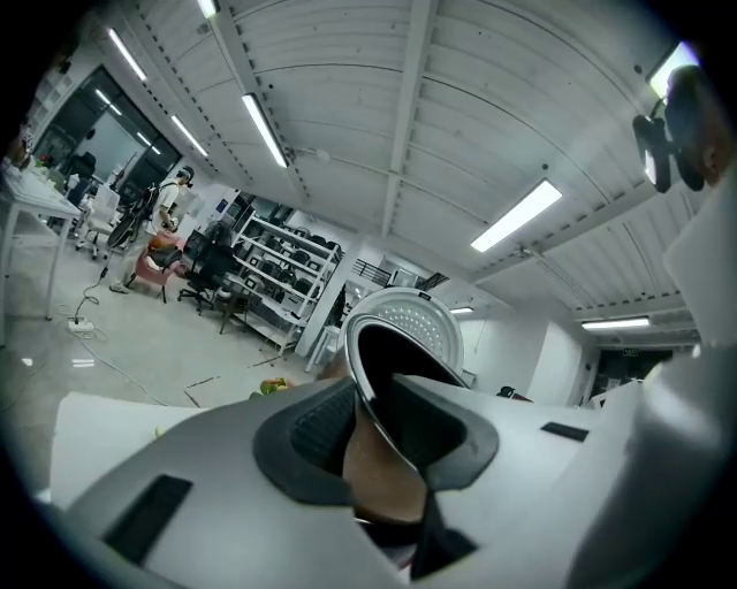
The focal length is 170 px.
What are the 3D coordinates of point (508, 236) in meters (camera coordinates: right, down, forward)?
(1.397, -0.580, 1.492)

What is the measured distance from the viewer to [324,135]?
1714mm

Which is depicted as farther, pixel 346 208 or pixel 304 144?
pixel 346 208

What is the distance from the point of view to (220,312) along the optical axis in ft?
7.857

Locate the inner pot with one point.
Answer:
(387, 459)

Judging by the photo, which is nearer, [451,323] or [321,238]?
[451,323]

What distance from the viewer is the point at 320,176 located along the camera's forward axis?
255.2 centimetres

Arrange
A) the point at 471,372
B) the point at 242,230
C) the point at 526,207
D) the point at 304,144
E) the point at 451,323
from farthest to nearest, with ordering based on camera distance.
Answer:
the point at 471,372 → the point at 242,230 → the point at 304,144 → the point at 526,207 → the point at 451,323

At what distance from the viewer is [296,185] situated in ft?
9.400

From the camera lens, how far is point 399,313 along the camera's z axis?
376mm

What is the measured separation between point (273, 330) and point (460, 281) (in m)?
3.640

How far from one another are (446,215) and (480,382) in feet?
11.542

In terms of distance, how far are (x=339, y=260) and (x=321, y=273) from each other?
570 millimetres

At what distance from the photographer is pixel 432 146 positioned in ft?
4.554

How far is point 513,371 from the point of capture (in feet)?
8.555

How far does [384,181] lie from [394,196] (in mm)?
293

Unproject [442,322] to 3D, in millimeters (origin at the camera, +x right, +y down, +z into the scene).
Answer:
(152, 67, 364)

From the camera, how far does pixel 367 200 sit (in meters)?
2.724
